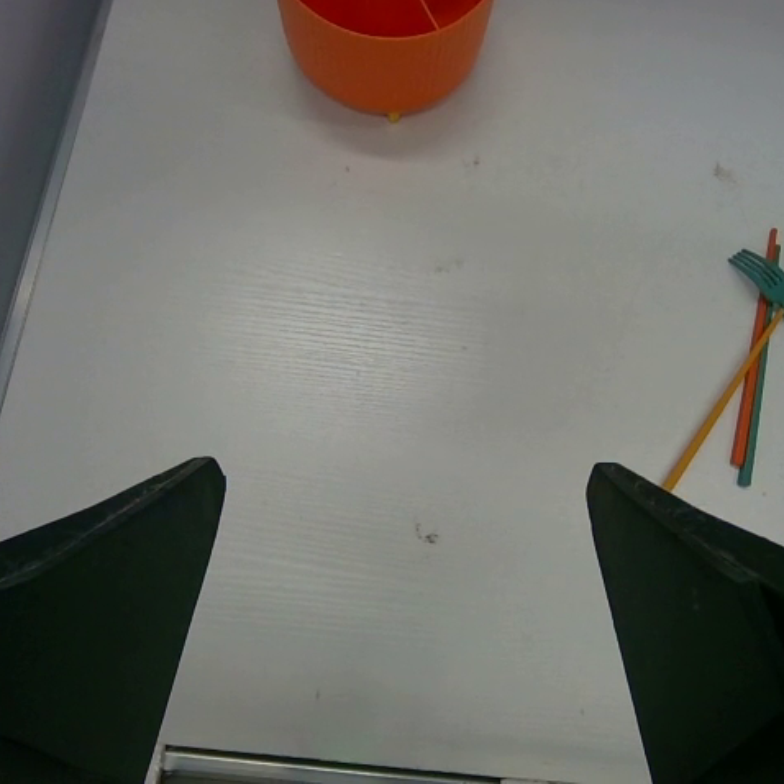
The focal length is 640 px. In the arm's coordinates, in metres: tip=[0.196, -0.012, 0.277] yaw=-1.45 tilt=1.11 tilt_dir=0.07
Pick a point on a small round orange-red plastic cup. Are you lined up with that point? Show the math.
Small round orange-red plastic cup: pixel (389, 54)
Going straight down, the gripper lands at: (380, 520)
Error right in the image ≈ -0.002 m
Error up in the image ≈ 0.275 m
Image right, in the arm's axes = (cos(yaw), sin(yaw)) = (cos(-1.45), sin(-1.45)) = (0.121, -0.993)
Image up, in the arm's axes = (-sin(yaw), cos(yaw)) = (0.993, 0.121)
Move = error right × image right + error up × image up = -0.002 × (0.121, -0.993) + 0.275 × (0.993, 0.121) = (0.273, 0.035) m
New position = tip + move = (0.196, -0.012) + (0.273, 0.035) = (0.469, 0.023) m
Distance to move = √(0.273² + 0.035²) = 0.275 m
Lined up (within 0.02 m)? 0.275 ≥ 0.02, so no
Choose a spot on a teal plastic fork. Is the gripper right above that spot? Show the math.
Teal plastic fork: pixel (768, 276)
Going straight down, the gripper lands at: (380, 520)
Error right in the image ≈ 0.277 m
Error up in the image ≈ 0.174 m
Image right, in the arm's axes = (cos(yaw), sin(yaw)) = (cos(-1.45), sin(-1.45)) = (0.121, -0.993)
Image up, in the arm's axes = (-sin(yaw), cos(yaw)) = (0.993, 0.121)
Move = error right × image right + error up × image up = 0.277 × (0.121, -0.993) + 0.174 × (0.993, 0.121) = (0.206, -0.254) m
New position = tip + move = (0.196, -0.012) + (0.206, -0.254) = (0.402, -0.266) m
Distance to move = √(0.206² + (-0.254)²) = 0.327 m
Lined up (within 0.02 m)? 0.327 ≥ 0.02, so no
